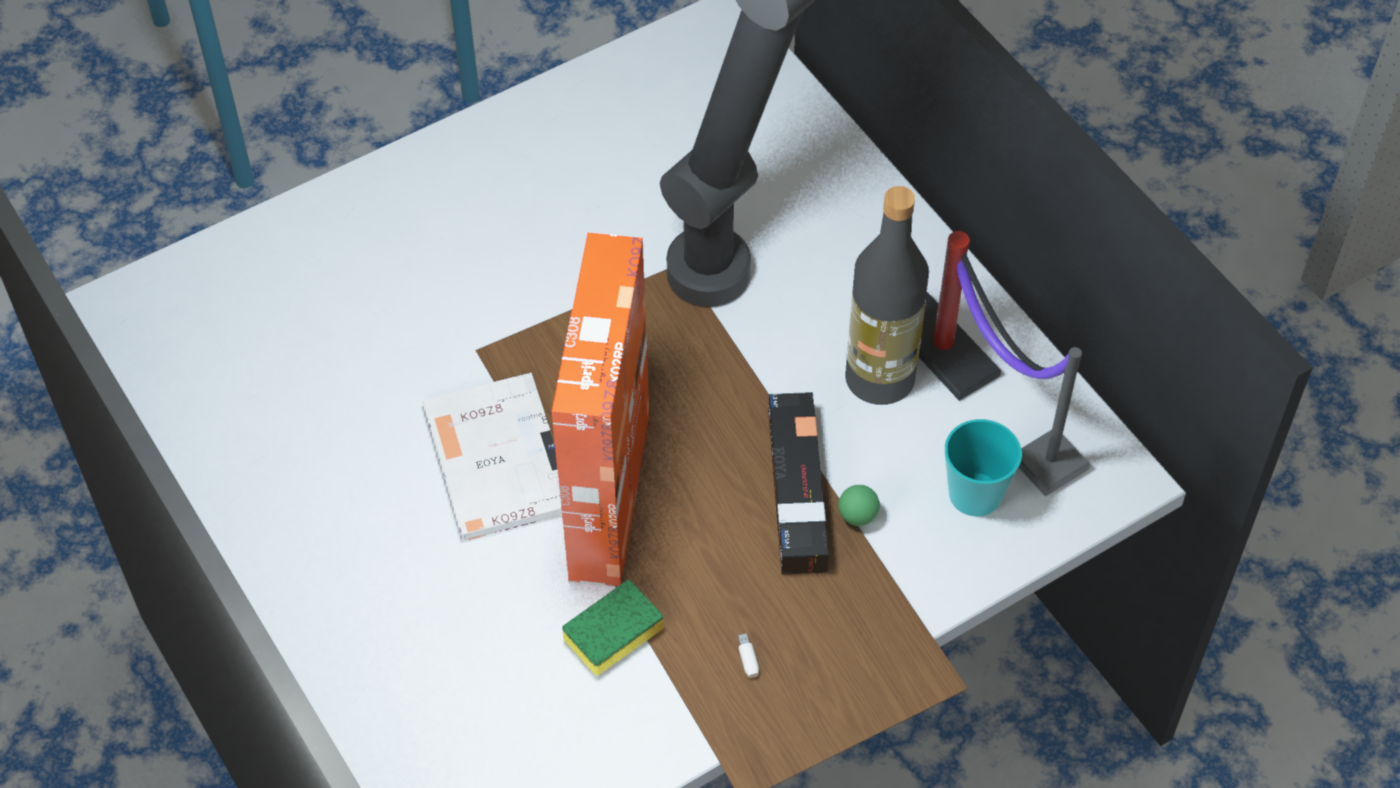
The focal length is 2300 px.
> How far does the point at (952, 655) lie from the point of view of this shot in metres? Just the number.
3.07
> How far does the ball at (859, 505) lie from the point of view of this shot in metres? Just the number.
2.33
> How far does the plug at (748, 657) lie from the point of view of this shot in metres? Just the number.
2.27
